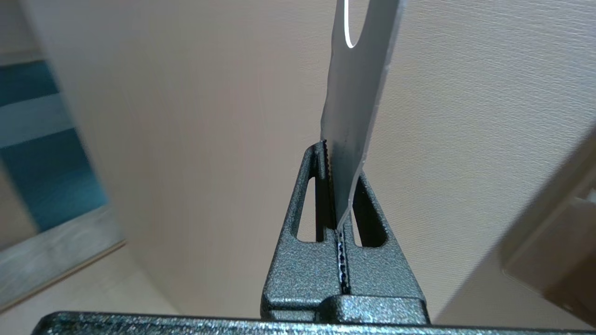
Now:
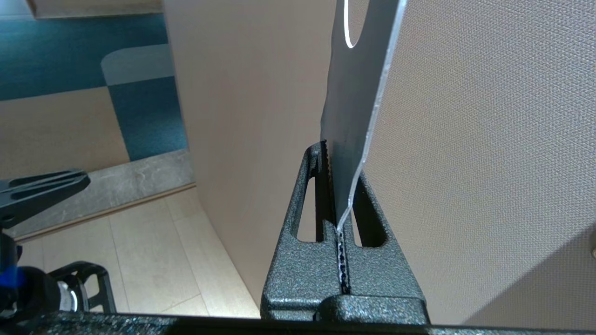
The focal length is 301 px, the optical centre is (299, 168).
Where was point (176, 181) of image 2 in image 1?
[101, 244]
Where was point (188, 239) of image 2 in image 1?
[127, 307]
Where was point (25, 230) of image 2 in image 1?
out of view
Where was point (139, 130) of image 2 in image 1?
[45, 194]
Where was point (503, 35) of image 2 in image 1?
[388, 82]
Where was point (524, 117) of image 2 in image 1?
[424, 156]
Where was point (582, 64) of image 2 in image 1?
[458, 107]
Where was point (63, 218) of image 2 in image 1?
out of view
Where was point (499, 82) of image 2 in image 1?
[395, 125]
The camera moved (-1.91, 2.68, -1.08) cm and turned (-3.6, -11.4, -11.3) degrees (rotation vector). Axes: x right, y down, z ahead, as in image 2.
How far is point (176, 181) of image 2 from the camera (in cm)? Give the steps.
Same point in image 1: (101, 244)
Lens distortion: small
Without the rotation = (101, 244) rotated by (3.6, 11.4, 11.3) degrees = (171, 187)
Parallax in y = 187 − 181 = 6 px, too small to triangulate
Estimated depth ≈ 122.2 cm
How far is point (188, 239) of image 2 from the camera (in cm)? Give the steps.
Same point in image 1: (127, 307)
Lens distortion: small
Without the rotation = (127, 307) rotated by (3.6, 11.4, 11.3) degrees = (183, 247)
Parallax in y = 247 − 239 = 8 px, too small to triangulate
Estimated depth ≈ 106.5 cm
